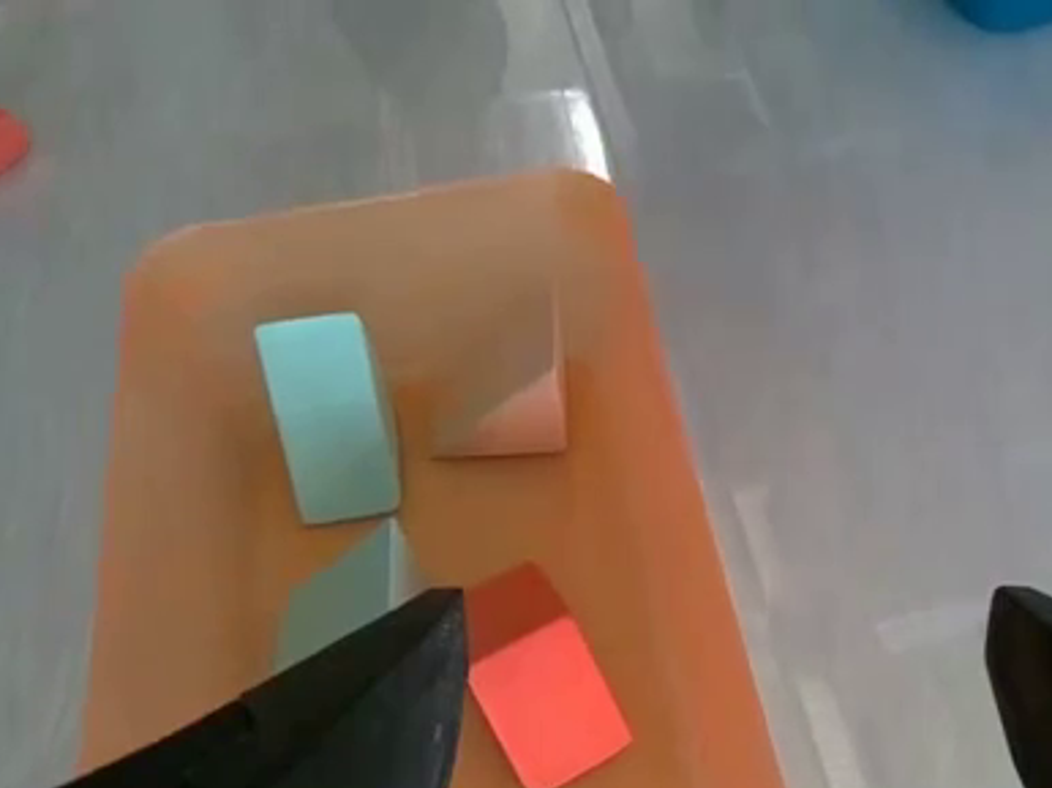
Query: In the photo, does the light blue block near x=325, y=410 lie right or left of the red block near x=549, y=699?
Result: left
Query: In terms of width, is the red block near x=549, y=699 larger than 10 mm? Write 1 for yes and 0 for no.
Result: 1
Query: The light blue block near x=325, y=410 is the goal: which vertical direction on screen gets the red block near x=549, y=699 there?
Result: up
